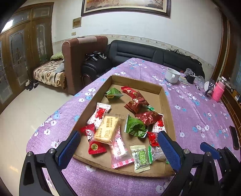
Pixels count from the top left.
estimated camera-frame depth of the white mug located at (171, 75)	0.407 meters
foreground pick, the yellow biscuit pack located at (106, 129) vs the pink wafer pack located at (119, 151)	the pink wafer pack
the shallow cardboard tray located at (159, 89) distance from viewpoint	0.327 meters
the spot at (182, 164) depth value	0.049 meters
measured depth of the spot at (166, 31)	1.122 meters
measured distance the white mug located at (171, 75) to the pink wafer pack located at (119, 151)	0.439 meters
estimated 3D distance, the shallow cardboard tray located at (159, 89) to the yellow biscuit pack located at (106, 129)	0.258 meters
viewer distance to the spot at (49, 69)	1.416 meters
